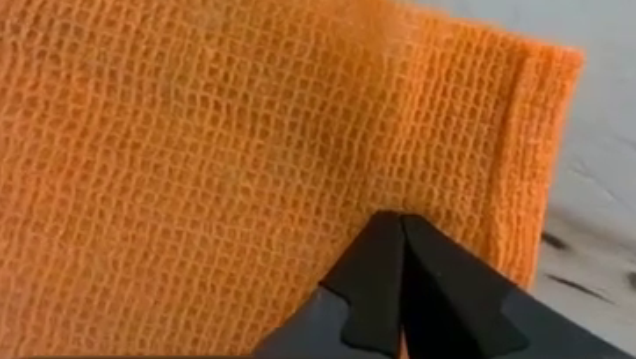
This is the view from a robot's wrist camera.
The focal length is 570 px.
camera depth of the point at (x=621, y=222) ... 0.112 m
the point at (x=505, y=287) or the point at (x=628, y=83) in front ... the point at (x=505, y=287)
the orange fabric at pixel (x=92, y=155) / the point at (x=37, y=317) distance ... 0.033 m
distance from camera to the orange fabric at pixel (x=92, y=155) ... 0.106 m
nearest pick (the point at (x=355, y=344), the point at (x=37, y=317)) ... the point at (x=355, y=344)
